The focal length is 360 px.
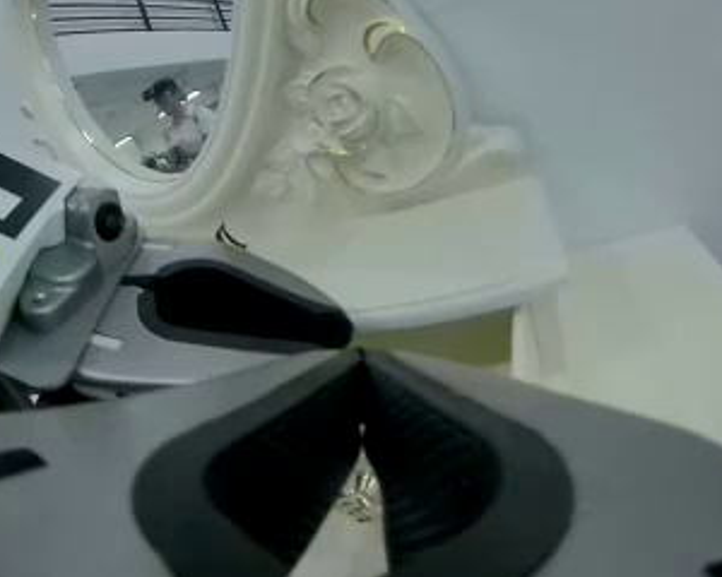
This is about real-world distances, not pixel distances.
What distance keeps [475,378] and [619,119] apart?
0.257 m

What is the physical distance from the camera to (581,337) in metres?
0.228

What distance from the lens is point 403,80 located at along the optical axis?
0.761 ft

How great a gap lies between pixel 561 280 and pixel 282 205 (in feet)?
0.862

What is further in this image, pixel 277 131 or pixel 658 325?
pixel 277 131

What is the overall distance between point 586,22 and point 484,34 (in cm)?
7.9

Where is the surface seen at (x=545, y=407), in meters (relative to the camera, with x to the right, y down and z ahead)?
(0.040, 0.028, 0.079)

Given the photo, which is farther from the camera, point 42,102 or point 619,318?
point 42,102

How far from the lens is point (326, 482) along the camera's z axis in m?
0.105

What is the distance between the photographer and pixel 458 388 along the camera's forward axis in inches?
3.67

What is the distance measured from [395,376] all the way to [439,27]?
0.259 m

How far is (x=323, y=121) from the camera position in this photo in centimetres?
25.3

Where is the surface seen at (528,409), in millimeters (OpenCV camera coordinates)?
(36, 28, 79)

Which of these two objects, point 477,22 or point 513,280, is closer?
point 513,280

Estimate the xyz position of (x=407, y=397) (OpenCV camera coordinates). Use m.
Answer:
(0.012, 0.028, 0.095)

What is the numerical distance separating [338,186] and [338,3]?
0.152m

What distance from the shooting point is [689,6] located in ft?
0.506

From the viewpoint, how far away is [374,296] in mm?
208

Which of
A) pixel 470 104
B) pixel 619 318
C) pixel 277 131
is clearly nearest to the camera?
pixel 619 318

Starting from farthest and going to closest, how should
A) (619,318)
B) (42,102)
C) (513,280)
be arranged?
(42,102) → (619,318) → (513,280)

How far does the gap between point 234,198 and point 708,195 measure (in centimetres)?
44.4

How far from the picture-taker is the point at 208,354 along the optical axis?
0.442 feet

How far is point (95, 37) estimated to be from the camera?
2580 millimetres
